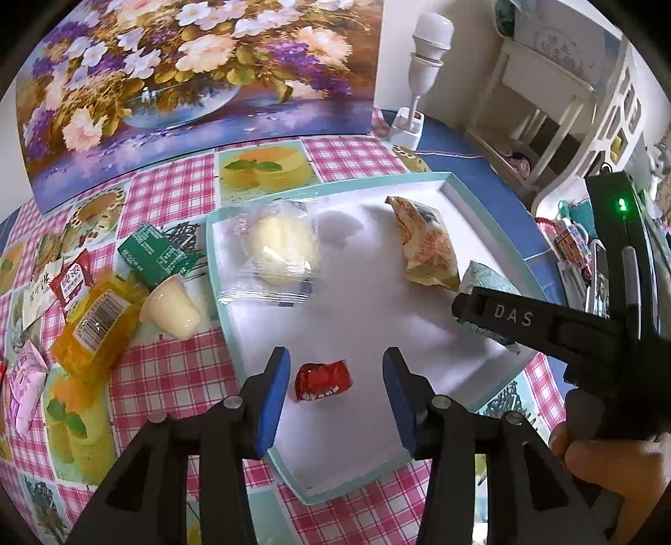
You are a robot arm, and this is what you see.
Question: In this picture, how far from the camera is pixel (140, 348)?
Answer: roughly 6.3 inches

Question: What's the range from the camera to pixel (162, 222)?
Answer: roughly 8.6 inches

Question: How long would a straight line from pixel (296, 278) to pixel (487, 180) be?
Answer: roughly 14.9 inches

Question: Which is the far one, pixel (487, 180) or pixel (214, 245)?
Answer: pixel (487, 180)

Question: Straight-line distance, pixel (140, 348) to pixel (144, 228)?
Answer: roughly 4.2 inches

